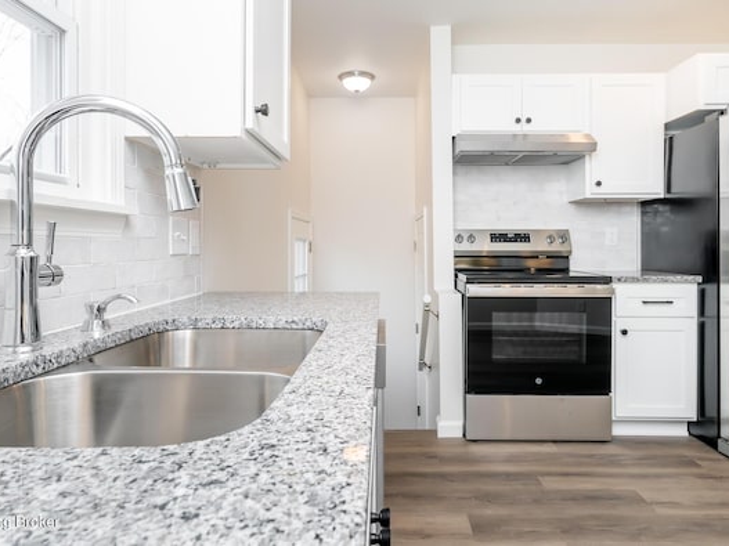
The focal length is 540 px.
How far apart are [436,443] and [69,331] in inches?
88.3

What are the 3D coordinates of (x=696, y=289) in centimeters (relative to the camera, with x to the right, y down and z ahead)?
(180, 9, 293)

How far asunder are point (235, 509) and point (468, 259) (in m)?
3.29

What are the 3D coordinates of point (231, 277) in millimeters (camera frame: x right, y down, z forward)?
(-793, 25, 3200)

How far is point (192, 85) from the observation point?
1.44 m

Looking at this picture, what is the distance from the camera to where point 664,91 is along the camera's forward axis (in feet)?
10.5

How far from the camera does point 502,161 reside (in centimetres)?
339

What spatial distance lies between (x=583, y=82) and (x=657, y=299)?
1.33m

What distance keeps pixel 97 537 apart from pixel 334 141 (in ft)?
15.2

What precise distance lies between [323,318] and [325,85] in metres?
3.41

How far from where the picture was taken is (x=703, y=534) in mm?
1952

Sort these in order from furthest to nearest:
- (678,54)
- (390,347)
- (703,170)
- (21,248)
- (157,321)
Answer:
(390,347)
(678,54)
(703,170)
(157,321)
(21,248)

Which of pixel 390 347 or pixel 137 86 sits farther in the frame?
pixel 390 347

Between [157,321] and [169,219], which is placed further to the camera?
[169,219]

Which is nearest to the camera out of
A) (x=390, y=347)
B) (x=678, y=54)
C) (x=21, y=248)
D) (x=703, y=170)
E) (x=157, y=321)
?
(x=21, y=248)

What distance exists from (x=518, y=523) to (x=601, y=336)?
4.17 feet

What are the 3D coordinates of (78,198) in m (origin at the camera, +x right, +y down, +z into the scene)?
(-0.70, -0.18, 1.32)

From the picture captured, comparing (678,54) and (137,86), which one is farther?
(678,54)

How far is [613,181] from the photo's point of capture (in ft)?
10.6

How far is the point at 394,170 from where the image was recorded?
15.7 ft

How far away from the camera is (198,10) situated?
4.71 ft

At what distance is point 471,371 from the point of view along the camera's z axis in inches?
116

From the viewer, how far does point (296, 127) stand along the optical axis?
153 inches
